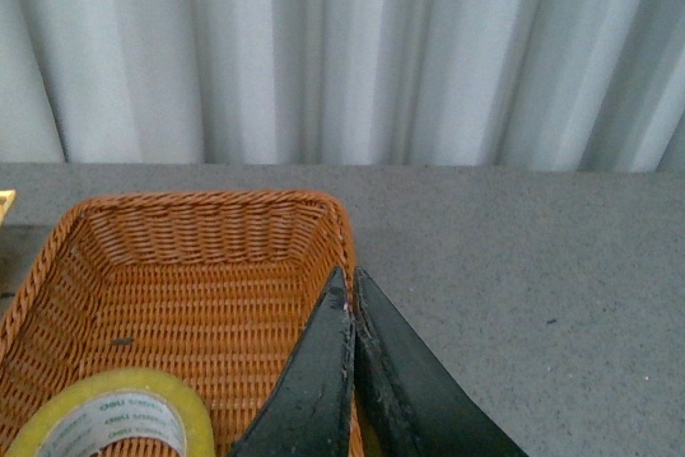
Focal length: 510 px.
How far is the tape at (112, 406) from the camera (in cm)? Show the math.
Real size ~ 9.8 cm
Opposite edges: (33, 416), (208, 416)
Size in pixels = 208 - 33 = 175 px
Distance = focal length * real size / size in pixels = 510 * 9.8 / 175 = 28.6 cm
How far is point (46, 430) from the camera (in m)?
0.277
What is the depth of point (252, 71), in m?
0.583
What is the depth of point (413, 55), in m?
0.603
